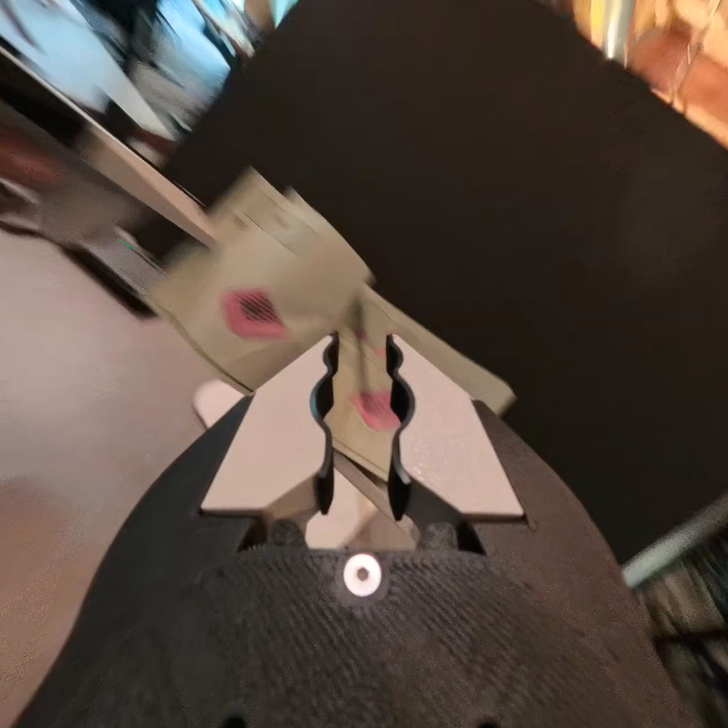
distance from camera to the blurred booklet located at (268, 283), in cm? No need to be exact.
17
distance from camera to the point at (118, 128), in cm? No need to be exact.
46
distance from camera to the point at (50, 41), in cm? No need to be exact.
59
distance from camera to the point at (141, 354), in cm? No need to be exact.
32
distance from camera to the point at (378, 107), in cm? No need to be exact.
21
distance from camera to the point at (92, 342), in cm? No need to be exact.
30
